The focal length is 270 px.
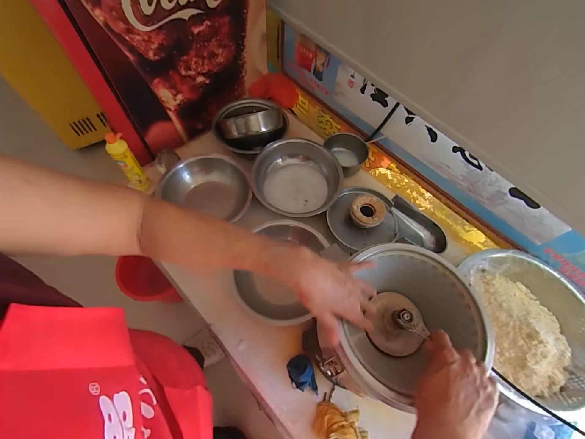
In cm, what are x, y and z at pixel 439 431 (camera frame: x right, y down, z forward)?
(14.8, 21.4, 27.0)

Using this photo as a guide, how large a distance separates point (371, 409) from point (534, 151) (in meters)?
0.81

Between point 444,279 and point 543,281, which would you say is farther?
point 543,281

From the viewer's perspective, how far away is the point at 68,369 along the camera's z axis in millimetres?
193

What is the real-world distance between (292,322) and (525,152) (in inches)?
30.72

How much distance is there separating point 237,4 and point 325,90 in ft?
1.37

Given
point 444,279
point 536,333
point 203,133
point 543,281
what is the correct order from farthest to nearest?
point 203,133, point 543,281, point 536,333, point 444,279

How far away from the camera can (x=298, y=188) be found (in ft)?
3.31

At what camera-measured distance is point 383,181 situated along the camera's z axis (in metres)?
1.11

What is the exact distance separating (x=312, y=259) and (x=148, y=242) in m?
0.19

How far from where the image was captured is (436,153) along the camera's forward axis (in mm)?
870

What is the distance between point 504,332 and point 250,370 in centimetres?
69.7

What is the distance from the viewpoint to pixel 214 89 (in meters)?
1.00

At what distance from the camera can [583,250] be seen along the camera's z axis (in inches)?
27.90

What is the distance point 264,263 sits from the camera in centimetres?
31.9

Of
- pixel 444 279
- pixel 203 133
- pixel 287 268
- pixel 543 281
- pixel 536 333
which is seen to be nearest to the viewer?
pixel 287 268

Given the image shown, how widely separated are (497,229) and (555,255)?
0.15 m

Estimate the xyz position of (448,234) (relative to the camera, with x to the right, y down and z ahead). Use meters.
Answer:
(0.585, 0.055, 1.001)

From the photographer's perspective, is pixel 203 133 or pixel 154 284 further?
pixel 203 133

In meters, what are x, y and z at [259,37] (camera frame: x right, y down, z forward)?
(-0.126, -0.702, 1.034)

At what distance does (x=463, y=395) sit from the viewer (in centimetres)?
29.9

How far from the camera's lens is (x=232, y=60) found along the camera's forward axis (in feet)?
3.33

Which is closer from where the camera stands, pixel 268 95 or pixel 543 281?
pixel 543 281
